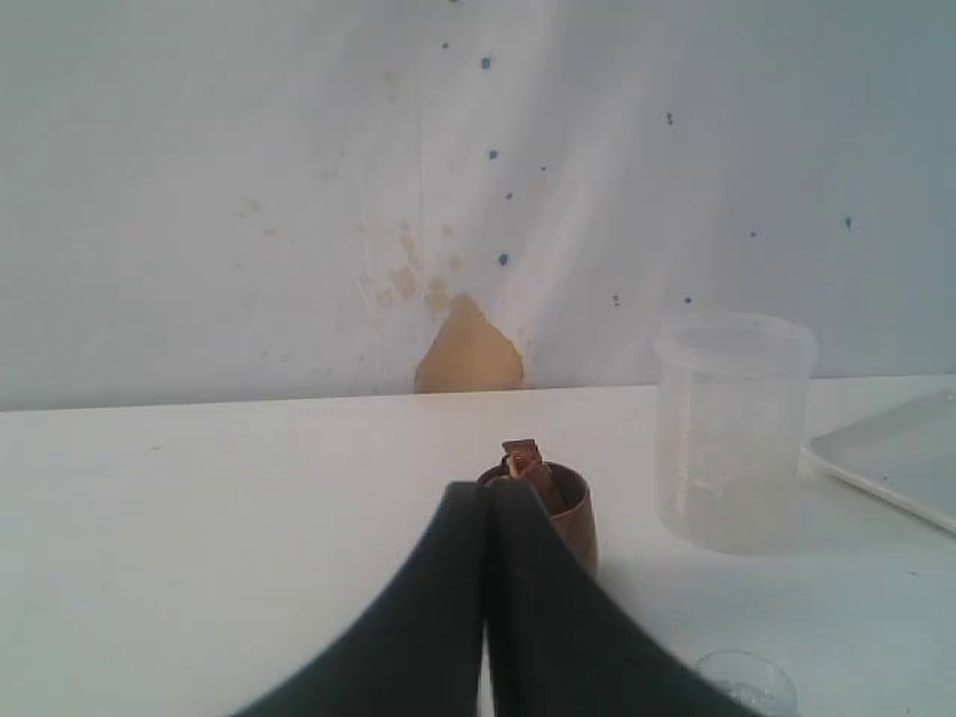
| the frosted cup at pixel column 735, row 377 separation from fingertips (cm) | 36.3 |
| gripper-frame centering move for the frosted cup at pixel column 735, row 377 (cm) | 15.6 right and 11.4 down |
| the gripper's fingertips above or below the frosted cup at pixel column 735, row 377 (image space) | below |
